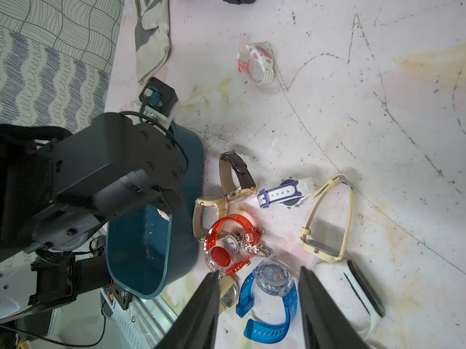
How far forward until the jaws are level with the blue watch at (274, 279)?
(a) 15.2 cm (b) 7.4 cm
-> b
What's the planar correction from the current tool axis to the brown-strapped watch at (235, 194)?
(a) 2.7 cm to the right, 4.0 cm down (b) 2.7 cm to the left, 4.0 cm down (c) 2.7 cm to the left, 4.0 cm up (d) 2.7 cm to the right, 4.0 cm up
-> b
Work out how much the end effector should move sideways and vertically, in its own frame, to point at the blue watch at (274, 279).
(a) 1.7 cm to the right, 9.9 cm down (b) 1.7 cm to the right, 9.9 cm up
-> a
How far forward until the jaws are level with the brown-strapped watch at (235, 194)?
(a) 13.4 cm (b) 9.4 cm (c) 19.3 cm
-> a
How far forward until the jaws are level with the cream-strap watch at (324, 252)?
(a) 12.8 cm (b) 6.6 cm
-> b
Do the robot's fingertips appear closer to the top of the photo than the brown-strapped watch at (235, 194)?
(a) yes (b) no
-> b
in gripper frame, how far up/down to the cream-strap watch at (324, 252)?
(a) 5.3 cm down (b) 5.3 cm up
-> a
